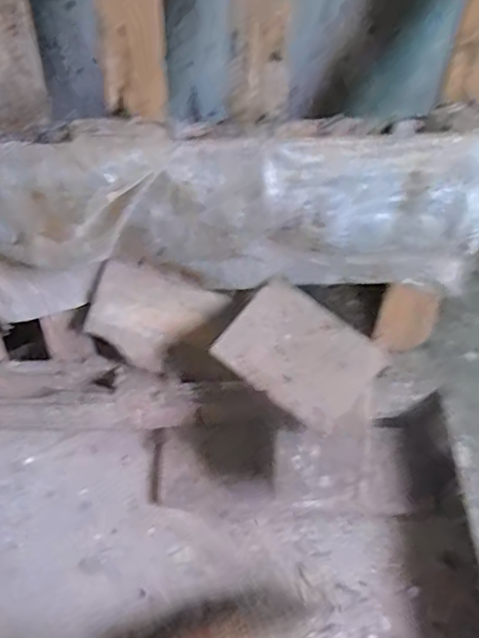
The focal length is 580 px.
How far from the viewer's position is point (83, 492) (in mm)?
1143

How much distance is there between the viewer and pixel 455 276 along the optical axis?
1022 mm

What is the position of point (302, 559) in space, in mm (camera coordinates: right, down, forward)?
(122, 470, 1100)

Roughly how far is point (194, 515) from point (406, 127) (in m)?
0.796

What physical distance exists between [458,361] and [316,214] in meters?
0.544

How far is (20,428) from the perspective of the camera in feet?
3.832

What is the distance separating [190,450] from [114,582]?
0.967 feet

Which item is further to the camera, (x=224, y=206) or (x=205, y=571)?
(x=205, y=571)

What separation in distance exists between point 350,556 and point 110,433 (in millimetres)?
546

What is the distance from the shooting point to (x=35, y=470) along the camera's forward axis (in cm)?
115.8

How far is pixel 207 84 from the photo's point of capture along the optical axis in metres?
1.033

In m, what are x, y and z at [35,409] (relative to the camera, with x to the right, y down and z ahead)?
(-0.427, 0.189, 1.164)

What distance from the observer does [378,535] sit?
1135mm

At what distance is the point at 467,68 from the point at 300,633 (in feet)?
3.223

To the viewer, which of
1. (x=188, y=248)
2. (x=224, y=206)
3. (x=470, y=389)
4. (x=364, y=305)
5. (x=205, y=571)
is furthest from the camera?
(x=364, y=305)

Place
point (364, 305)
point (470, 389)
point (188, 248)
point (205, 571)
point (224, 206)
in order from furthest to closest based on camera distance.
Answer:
point (364, 305) → point (470, 389) → point (205, 571) → point (188, 248) → point (224, 206)

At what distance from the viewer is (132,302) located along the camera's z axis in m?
1.096

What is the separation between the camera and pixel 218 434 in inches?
46.34

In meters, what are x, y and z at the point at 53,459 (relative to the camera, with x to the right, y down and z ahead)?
(-0.393, 0.297, 1.170)

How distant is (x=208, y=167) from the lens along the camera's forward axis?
33.37 inches

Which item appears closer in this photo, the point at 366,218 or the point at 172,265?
the point at 366,218

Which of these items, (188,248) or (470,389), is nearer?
(188,248)

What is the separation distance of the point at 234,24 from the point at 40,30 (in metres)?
0.329
